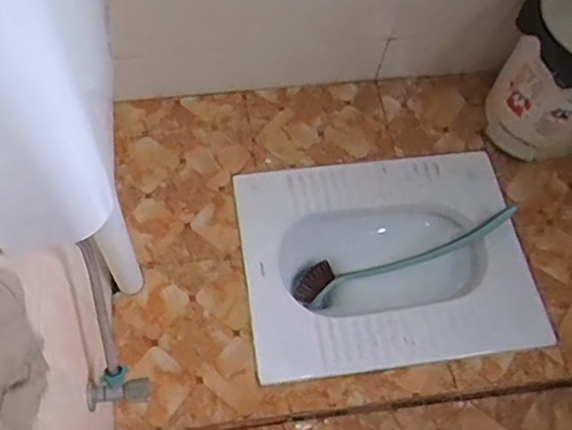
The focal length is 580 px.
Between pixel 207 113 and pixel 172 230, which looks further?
pixel 207 113

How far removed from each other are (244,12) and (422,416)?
956 millimetres

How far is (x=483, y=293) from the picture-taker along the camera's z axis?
1.166 metres

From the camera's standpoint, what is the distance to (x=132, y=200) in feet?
3.892

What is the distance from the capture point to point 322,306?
128.8 centimetres

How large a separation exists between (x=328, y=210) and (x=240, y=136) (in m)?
0.250

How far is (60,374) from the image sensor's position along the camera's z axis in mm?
1058

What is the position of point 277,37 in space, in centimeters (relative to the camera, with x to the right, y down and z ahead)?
(-2.0, -41.4, 136.2)

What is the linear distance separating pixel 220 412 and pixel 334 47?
0.823 m

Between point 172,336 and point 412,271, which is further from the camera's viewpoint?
point 412,271

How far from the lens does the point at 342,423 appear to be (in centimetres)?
116.1

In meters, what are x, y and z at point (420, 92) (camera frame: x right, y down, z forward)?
(0.301, -0.275, 1.330)

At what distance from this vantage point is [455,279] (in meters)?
1.226

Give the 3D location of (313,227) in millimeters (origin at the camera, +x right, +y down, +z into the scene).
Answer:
(57, 26, 1241)

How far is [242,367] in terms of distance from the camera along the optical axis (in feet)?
3.475

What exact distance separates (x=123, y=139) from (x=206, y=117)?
0.191 m

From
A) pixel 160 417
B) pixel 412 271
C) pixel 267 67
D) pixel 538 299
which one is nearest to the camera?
pixel 160 417

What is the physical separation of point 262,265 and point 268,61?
1.777 feet

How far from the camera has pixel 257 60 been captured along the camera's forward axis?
1.418m

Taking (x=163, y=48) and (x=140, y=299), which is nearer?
(x=140, y=299)

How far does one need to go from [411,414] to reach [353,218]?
414 mm

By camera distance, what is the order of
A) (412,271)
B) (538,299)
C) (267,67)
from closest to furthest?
1. (538,299)
2. (412,271)
3. (267,67)

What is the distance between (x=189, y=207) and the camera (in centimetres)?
119.3
